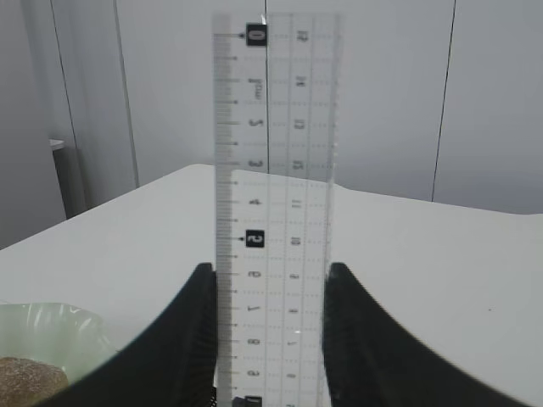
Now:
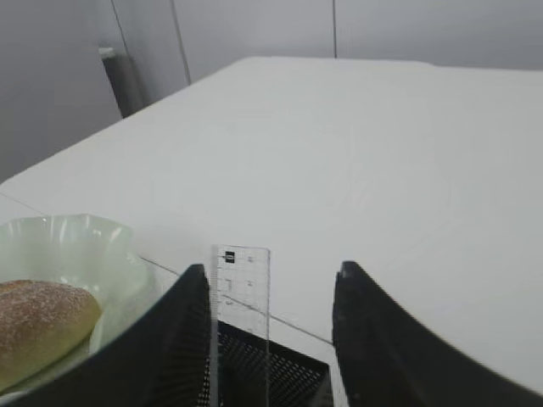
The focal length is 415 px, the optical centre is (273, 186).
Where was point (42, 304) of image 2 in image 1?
[30, 376]
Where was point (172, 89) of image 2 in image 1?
[117, 182]
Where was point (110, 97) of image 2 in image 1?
[55, 186]
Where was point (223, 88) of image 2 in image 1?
[172, 191]
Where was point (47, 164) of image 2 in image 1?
[4, 254]
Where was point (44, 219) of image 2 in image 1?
[23, 305]
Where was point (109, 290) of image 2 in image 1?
[77, 369]
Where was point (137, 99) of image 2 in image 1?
[78, 188]
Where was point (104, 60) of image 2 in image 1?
[54, 151]
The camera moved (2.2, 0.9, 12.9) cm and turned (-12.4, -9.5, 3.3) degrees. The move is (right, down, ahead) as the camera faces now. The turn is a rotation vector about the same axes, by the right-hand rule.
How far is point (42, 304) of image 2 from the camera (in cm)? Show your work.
Match in image 1: (30, 376)
Lens distortion: small
With the camera's turn undone = (30, 376) rotated by (12.4, 9.5, -3.3) degrees = (135, 276)
Shift in x = 135 - 42 = 93 px
Pixels from centre = 135 - 273 = -138 px
Depth = (focal length * move right - pixels from centre * move ahead) / shift = (415 * 2.2 - (-138) * 12.9) / 93 = (913 - (-1780.2)) / 93 = 2693.2 / 93 = 29.0 cm
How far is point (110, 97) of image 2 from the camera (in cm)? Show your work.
Match in image 1: (55, 186)
Lens distortion: small
With the camera's turn undone = (55, 186) rotated by (12.4, 9.5, -3.3) degrees = (131, 108)
Shift in x = 131 - 110 = 21 px
Pixels from centre = 131 - 273 = -142 px
Depth = (focal length * move right - pixels from centre * move ahead) / shift = (415 * 2.2 - (-142) * 12.9) / 21 = (913 - (-1831.8)) / 21 = 2744.8 / 21 = 130.7 cm
